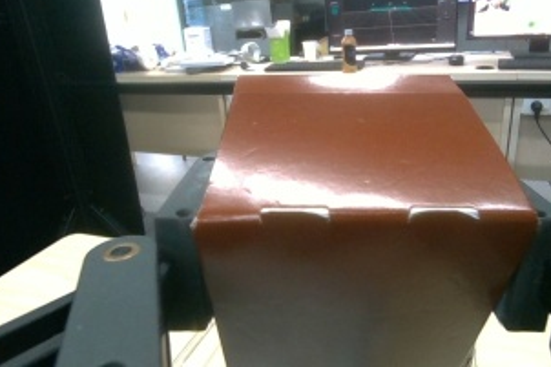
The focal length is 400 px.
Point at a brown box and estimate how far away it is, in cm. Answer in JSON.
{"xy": [367, 221], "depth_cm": 6.4}
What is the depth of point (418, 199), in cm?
6.7
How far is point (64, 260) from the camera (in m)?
0.658
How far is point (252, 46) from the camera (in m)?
2.042
